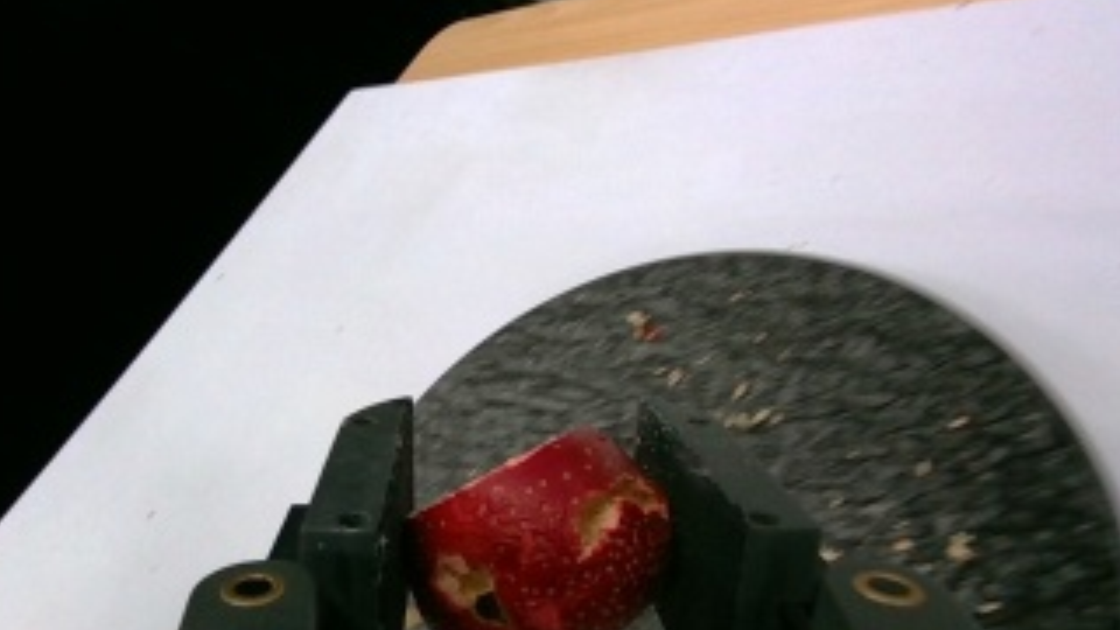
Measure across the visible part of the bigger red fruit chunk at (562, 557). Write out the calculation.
Actual span: about 2.9 cm
Endpoints: (433, 629), (663, 502)
Span in the image = sqrt((663 - 433)^2 + (629 - 502)^2) = 263 px
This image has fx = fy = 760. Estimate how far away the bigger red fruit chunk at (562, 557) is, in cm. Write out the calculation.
Depth = focal length * actual span / span in the image = 760 * 2.9 / 263 = 8.4 cm
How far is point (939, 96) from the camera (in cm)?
25.0
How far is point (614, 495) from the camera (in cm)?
8.3
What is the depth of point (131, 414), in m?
0.475
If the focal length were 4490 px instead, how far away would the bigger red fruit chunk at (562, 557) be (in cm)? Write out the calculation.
Depth = focal length * actual span / span in the image = 4490 * 2.9 / 263 = 49.5 cm
